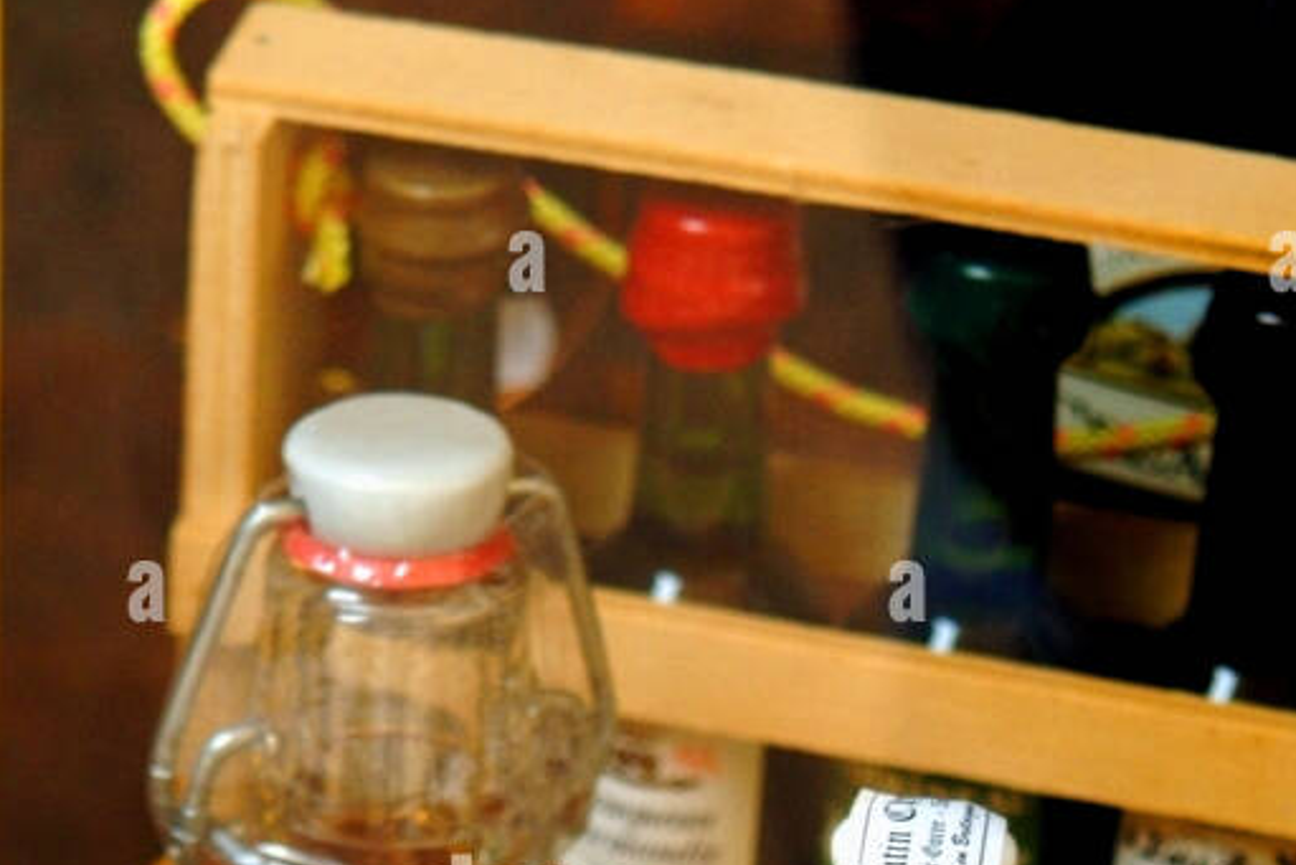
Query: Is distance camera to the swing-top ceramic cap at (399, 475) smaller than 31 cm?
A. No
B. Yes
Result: A.
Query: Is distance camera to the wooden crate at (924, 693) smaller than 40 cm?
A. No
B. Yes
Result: A.
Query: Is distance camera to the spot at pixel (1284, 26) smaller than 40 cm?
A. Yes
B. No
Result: B.
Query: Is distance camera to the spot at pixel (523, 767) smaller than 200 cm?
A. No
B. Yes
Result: B.
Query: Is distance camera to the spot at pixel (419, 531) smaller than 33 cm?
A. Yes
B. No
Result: B.
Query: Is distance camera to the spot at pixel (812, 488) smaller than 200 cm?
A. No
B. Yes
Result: B.
